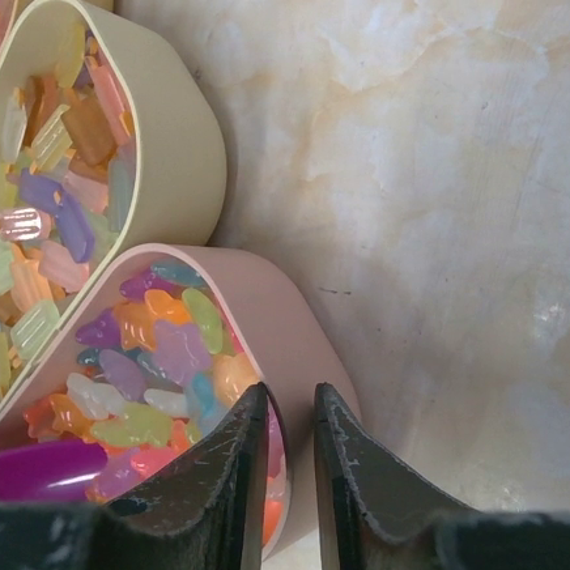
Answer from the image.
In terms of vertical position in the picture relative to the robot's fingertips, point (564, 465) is further down.
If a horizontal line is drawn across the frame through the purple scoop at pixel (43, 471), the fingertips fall above it.
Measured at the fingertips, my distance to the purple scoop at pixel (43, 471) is 13cm.
